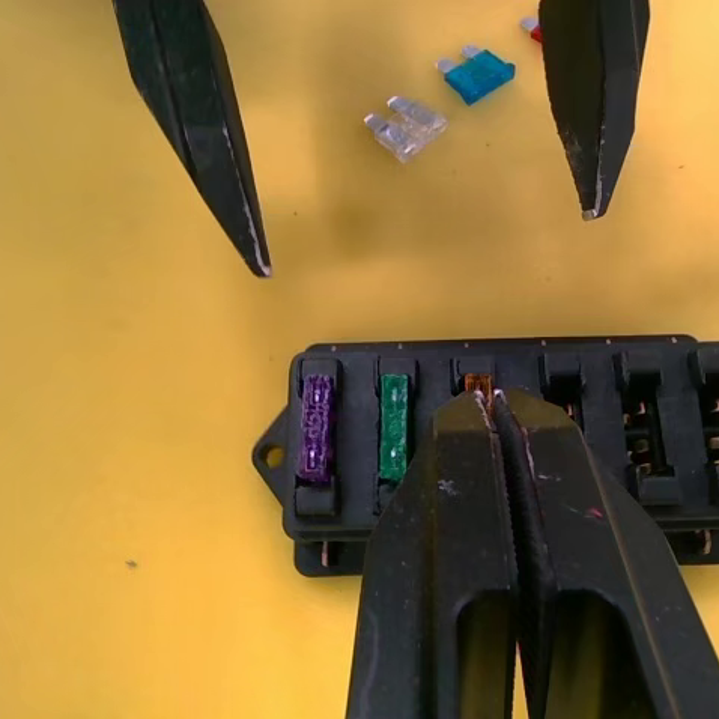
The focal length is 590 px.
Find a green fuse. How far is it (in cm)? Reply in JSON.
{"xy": [393, 459], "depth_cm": 10.3}
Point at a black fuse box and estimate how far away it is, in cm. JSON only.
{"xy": [656, 402], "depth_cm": 11.1}
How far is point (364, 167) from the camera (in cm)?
16.1
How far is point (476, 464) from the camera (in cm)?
7.1
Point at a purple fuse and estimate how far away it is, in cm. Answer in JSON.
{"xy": [315, 459], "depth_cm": 10.2}
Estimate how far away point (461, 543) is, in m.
0.061
